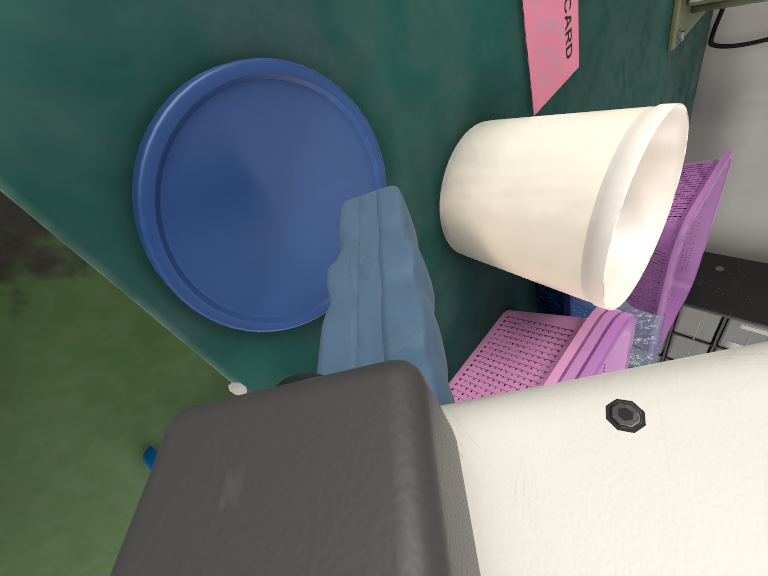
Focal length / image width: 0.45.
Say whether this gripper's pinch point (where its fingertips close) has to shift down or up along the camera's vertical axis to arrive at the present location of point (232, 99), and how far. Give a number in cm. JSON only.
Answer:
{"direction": "up", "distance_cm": 4.2}

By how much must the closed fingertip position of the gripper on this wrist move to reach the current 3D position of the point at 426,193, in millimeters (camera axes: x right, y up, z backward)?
(28, 33, -96)

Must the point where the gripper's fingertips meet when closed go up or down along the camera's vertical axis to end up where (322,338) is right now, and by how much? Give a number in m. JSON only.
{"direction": "down", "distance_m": 0.039}

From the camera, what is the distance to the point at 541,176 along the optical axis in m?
0.19

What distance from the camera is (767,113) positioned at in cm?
59.3

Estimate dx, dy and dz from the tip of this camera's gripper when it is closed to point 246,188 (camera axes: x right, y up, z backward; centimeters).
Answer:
(-5.5, 1.3, -1.1)

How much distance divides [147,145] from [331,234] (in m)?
0.08

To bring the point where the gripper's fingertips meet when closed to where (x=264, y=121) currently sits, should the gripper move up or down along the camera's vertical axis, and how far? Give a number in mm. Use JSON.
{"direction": "up", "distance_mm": 39}

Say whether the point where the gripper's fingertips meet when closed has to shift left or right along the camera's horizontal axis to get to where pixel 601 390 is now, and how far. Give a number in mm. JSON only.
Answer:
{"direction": "right", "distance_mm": 30}

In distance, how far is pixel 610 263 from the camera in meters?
0.25

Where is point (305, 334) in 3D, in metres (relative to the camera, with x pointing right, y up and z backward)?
(-0.043, -0.025, -0.198)

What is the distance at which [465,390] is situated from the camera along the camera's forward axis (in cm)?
31.0

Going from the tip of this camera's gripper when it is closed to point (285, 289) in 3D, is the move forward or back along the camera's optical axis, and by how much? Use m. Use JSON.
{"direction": "forward", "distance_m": 0.038}

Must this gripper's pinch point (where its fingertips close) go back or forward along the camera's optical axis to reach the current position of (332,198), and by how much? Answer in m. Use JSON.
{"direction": "forward", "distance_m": 0.040}

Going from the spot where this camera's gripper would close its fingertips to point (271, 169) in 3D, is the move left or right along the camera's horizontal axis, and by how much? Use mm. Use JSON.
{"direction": "left", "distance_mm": 46}

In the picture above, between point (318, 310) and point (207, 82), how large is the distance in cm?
10.7

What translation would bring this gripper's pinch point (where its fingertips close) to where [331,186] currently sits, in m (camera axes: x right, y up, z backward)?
(-0.024, 0.021, -0.038)

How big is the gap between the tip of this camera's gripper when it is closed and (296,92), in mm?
65

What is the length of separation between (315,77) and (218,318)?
0.354 feet

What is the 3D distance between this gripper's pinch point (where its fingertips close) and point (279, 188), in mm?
51
